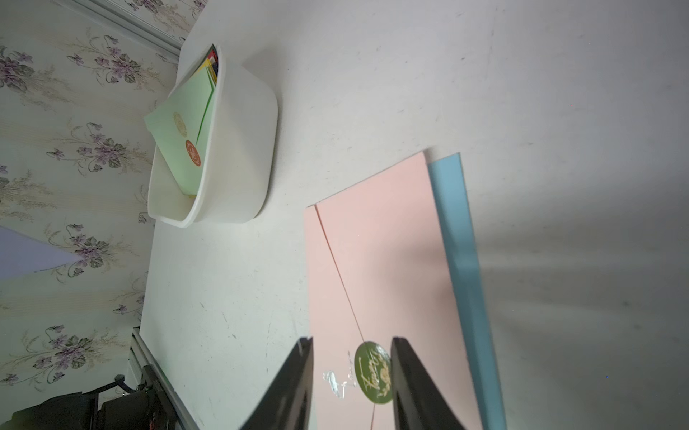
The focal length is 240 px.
Gripper aimed at the light blue paper envelope at <455, 238>, within 1 in?
no
What's the forward offset of the light blue paper envelope at <455, 238> from the fingertips along the tool axis, in inches? Digits only.
1.6
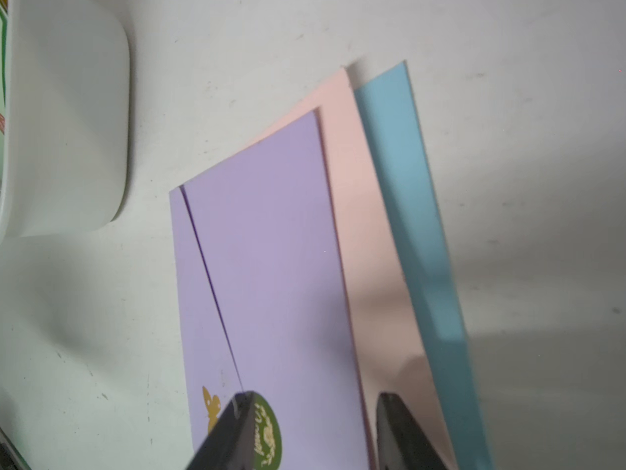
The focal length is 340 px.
Gripper aimed at the pink envelope at <349, 182>, within 1 in?
no
What's the forward offset of the pink envelope at <349, 182> from the fingertips along the tool axis, in inches? Digits only.
1.9
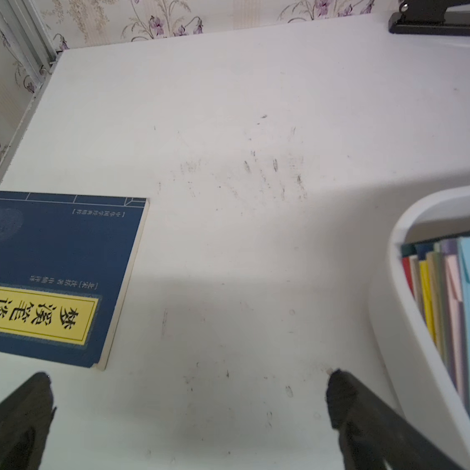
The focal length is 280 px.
What's the forward offset of the book from the fingertips along the tool axis, in inches? Digits only.
4.7
